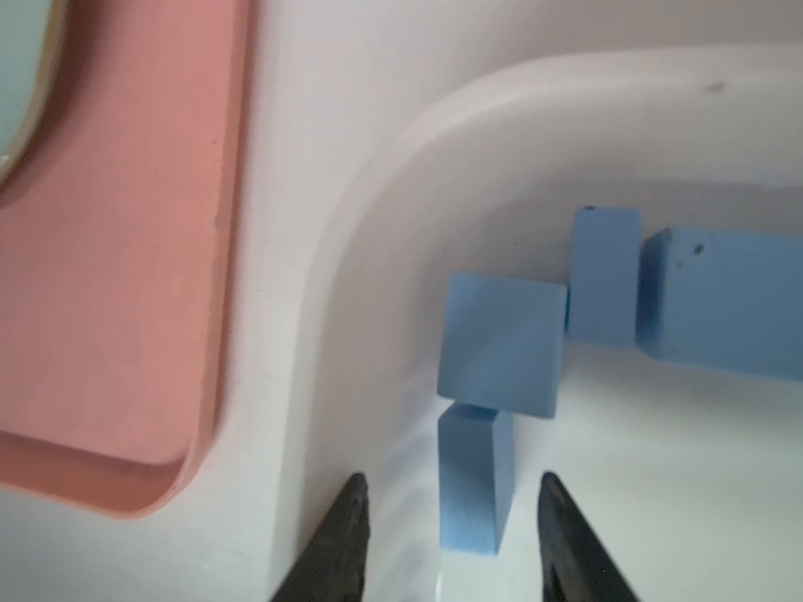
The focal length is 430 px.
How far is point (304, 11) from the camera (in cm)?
16.1
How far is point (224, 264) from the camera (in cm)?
15.8
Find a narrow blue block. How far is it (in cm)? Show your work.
Location: (606, 232)
Edge pixels: (570, 273), (638, 278)
Size in the image = √((638 - 570)² + (278 - 273)²) = 68 px
True size ≈ 1.5 cm
Depth = focal length × true size / size in the image = 430 × 1.5 / 68 = 9.5 cm
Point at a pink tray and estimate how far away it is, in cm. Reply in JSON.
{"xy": [32, 368], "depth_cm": 18.4}
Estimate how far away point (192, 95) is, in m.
0.169
